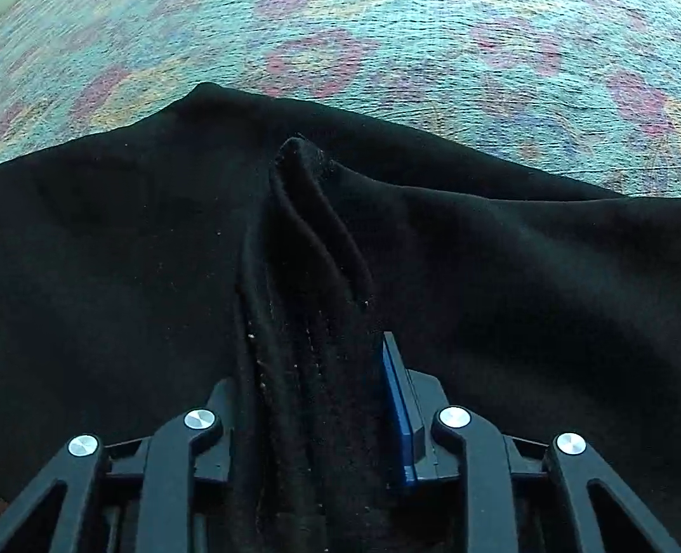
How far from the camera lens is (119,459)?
0.064 metres

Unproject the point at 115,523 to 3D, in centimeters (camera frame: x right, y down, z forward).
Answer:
(-4.1, 4.7, 5.3)

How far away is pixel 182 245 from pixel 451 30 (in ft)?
0.740

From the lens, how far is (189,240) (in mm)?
156

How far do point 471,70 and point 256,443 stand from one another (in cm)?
22.6

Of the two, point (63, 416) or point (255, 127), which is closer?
point (63, 416)

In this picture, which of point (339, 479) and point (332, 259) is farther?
point (332, 259)

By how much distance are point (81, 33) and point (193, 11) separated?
192mm

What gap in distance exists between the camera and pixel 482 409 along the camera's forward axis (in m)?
0.112

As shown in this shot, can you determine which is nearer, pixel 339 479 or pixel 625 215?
pixel 339 479

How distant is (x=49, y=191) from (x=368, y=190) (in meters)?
0.187

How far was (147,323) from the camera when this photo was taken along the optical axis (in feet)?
0.463

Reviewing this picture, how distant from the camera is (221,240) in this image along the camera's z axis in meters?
0.153

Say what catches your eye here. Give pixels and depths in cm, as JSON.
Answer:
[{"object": "pants", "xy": [580, 294], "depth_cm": 11.3}]

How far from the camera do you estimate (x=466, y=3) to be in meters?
0.243

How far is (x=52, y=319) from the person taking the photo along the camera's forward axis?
0.468ft

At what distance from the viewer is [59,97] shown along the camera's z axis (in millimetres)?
269

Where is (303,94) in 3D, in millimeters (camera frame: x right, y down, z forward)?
(-21, -106, 209)
